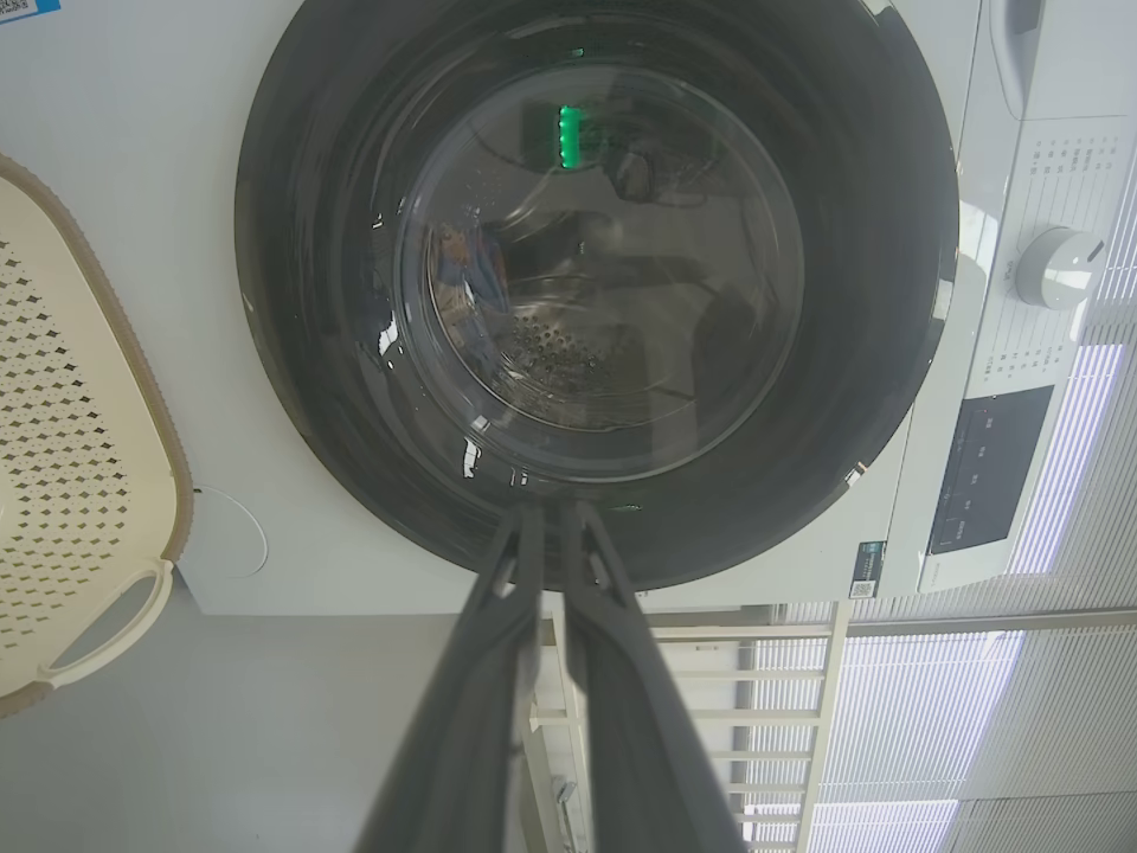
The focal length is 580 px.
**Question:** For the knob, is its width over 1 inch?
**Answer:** yep

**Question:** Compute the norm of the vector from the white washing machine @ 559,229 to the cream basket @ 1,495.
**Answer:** ~18.0 inches

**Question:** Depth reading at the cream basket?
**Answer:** ~16.1 inches

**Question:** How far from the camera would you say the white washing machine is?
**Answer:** ~16.0 inches

